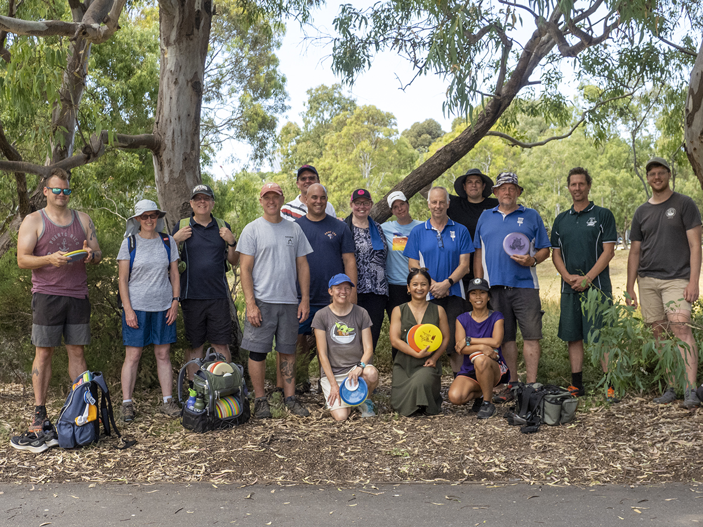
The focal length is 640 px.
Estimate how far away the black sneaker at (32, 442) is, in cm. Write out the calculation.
Opposite edges: (10, 443), (45, 441)
Physical size parallel to the image plane ≈ 27.8 cm
Size in the image = √((45 − 10)² + (443 − 441)²) = 35 px
Depth = focal length × physical size / size in the image = 640 × 27.8 / 35 = 508.3 cm
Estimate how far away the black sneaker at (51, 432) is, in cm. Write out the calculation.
Opposite edges: (47, 418), (52, 447)
Physical size parallel to the image plane ≈ 23.7 cm
Size in the image = √((52 − 47)² + (447 − 418)²) = 29 px
Depth = focal length × physical size / size in the image = 640 × 23.7 / 29 = 523.0 cm
